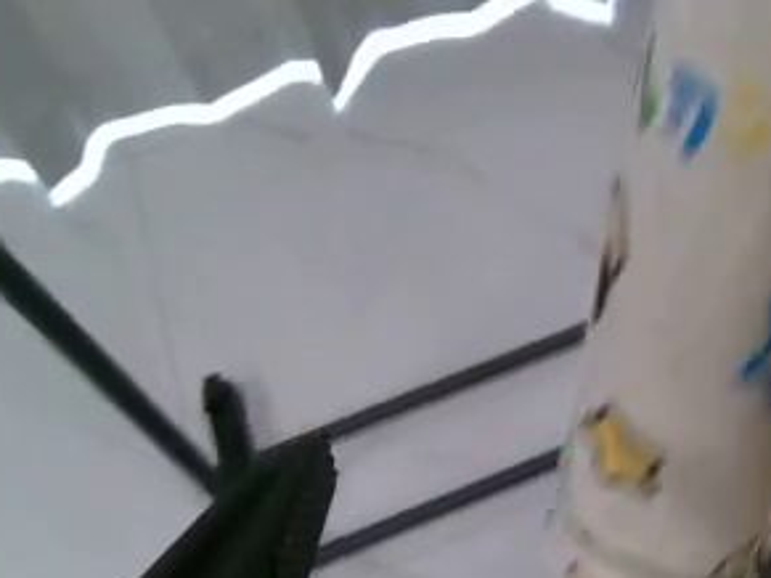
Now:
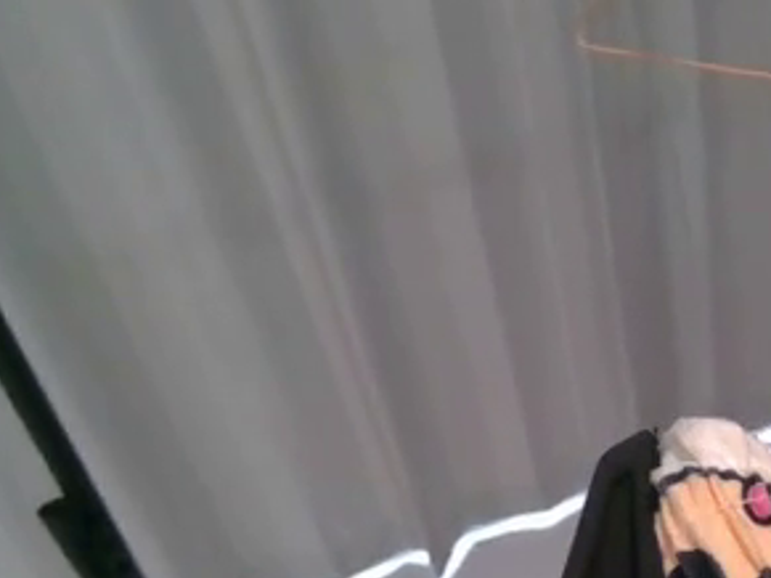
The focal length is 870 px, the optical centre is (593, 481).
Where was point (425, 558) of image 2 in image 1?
[315, 73]
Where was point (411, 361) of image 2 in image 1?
out of view
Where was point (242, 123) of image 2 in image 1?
out of view
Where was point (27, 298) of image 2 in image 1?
out of view
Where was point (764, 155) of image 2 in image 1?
out of view
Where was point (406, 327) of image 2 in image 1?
out of view
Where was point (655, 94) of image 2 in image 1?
out of view
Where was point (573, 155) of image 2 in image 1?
out of view
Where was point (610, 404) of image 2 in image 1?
out of view
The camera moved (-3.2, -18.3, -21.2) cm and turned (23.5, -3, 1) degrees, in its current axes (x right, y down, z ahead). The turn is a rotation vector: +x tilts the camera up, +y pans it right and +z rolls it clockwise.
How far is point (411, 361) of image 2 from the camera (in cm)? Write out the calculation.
In image 1: out of view, so can't triangulate
Estimated depth ~ 146.8 cm
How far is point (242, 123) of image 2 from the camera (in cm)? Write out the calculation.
In image 1: out of view, so can't triangulate
Estimated depth ~ 118.5 cm
